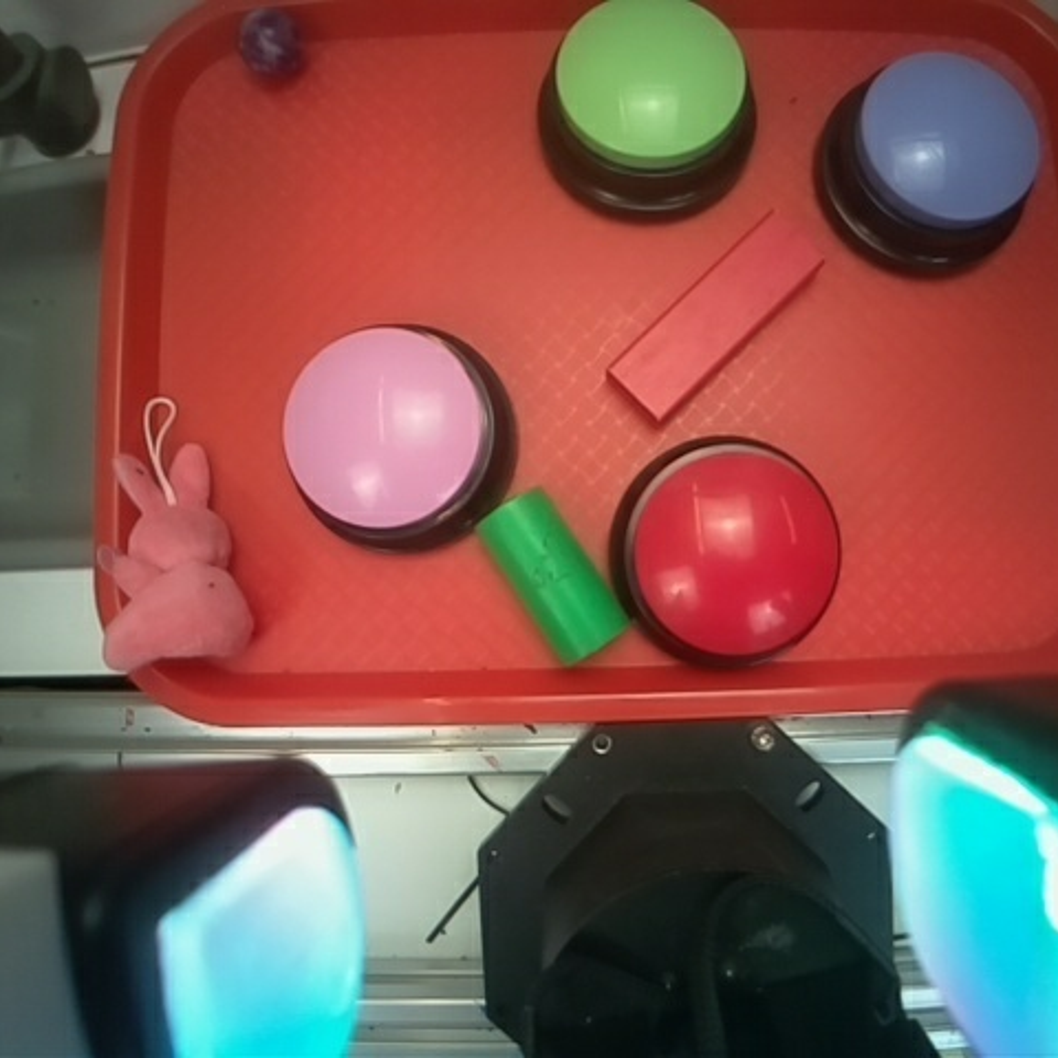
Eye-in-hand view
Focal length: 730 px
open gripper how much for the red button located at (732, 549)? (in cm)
8.3cm.

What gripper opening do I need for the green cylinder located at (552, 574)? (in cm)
2.9cm.

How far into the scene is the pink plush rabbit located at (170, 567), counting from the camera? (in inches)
10.1in.

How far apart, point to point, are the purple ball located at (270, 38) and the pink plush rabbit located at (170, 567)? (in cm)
21.8cm.

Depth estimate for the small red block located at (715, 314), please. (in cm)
27.5cm.

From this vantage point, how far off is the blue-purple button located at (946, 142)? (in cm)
25.7cm.

